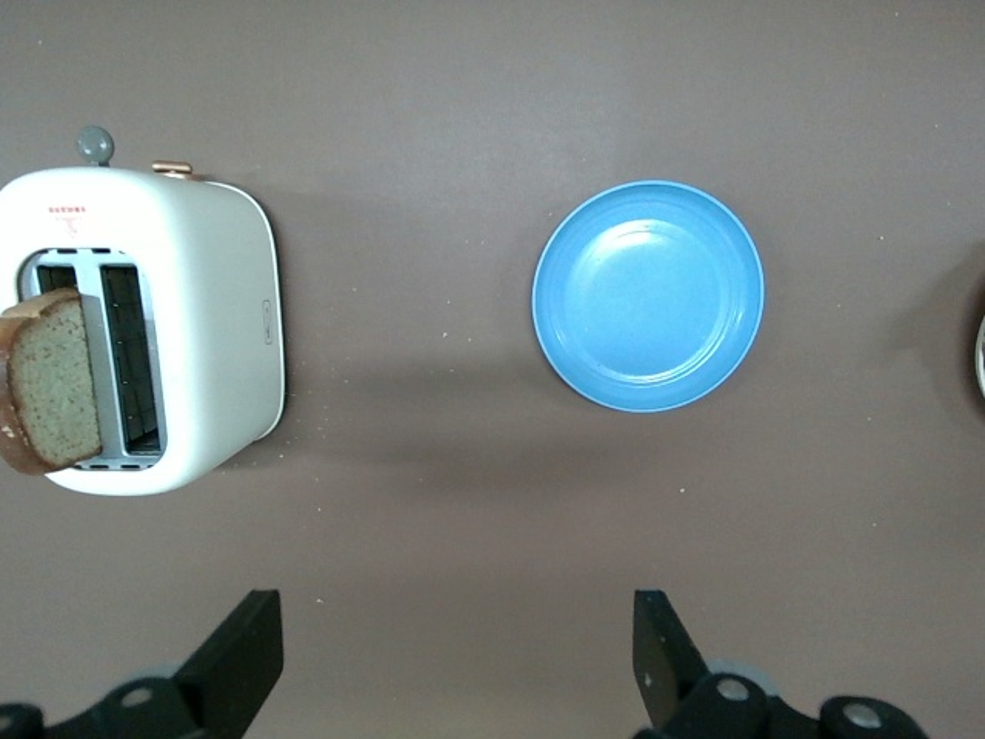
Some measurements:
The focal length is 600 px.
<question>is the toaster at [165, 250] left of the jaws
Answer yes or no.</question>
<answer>yes</answer>
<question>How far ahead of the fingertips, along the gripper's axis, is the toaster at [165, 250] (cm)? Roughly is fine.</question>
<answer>23cm</answer>
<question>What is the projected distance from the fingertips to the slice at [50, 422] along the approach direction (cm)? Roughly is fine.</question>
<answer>20cm</answer>
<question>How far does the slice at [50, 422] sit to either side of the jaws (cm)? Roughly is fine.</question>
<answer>left 26cm</answer>
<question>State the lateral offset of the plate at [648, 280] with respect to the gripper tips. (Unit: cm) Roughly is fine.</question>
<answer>right 14cm</answer>
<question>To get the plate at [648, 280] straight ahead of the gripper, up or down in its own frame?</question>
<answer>up</answer>
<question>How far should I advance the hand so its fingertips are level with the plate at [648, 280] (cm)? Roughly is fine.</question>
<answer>37cm</answer>
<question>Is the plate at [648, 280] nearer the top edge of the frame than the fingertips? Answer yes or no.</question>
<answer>yes</answer>
